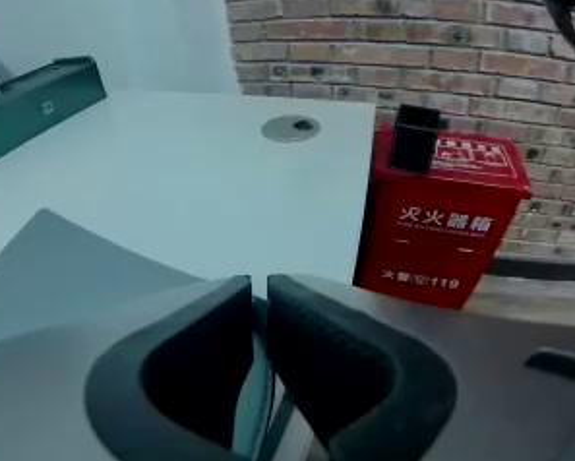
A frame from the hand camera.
From the lens, point (512, 243) is about 35.1 in away.
Between point (473, 307) and the notebook @ (30, 279), the object deeper in the scene is point (473, 307).
Relative to the camera, point (506, 57) sits at a depth of 20.4 in.
